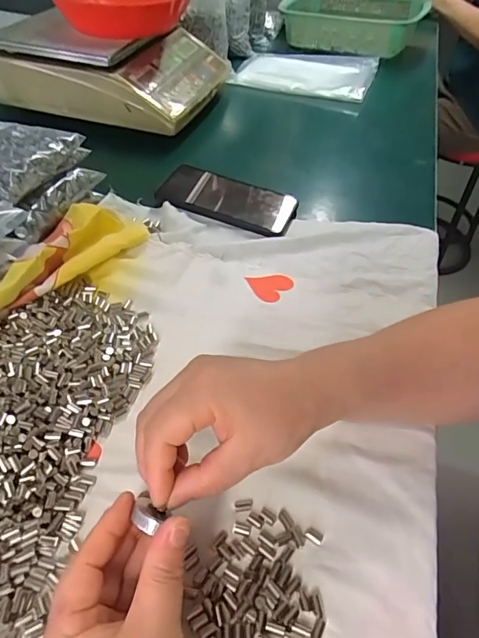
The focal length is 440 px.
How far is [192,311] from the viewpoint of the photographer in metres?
0.413

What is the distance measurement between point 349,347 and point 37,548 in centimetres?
23.1

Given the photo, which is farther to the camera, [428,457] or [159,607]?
[428,457]

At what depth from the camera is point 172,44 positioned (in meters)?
0.707

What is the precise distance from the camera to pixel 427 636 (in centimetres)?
25.8

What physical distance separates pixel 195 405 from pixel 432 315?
0.693 ft

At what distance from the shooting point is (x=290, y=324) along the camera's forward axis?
1.353 feet

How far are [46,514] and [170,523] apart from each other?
4.32 inches

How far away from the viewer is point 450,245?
1.599 metres

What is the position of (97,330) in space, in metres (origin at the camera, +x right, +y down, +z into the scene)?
(-0.124, 0.010, 0.379)

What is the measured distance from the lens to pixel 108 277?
0.434 m

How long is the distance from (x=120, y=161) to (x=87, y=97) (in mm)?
96

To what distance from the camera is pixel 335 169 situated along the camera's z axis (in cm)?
62.7

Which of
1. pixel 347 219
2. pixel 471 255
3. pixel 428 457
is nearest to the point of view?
pixel 428 457

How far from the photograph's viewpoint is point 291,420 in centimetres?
24.1

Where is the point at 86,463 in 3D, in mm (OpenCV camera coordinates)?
(-108, 102, 309)

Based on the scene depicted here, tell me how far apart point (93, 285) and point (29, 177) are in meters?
0.118

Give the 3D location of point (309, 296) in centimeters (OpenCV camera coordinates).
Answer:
(6.8, -2.3, 43.6)

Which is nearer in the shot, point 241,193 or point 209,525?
point 209,525

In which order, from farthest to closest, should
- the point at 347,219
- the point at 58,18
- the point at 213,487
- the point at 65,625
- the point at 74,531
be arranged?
the point at 58,18 → the point at 347,219 → the point at 74,531 → the point at 213,487 → the point at 65,625

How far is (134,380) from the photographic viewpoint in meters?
0.358

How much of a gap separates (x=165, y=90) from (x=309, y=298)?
41.9 cm

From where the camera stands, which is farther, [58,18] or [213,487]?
[58,18]
